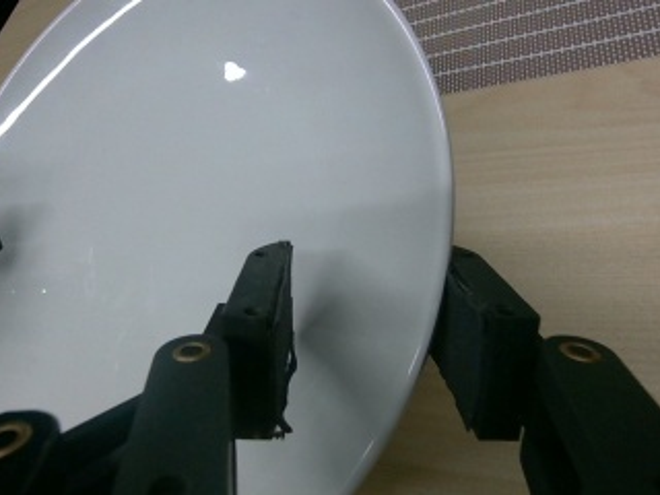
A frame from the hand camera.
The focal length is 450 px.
quick check: pixel [654, 394] or pixel [434, 252] closer to cam? Use a full sentence.
=> Checking pixel [654, 394] against pixel [434, 252], the one with less depth is pixel [434, 252].
I wonder if the plate at pixel [194, 176] is further away from the camera than pixel [498, 108]. Return a boolean.
=> False
What's the straight distance from pixel [300, 419] over to the plate at pixel [194, 176]? Use a full sentence.
=> The actual distance between pixel [300, 419] and the plate at pixel [194, 176] is close to 98 mm.
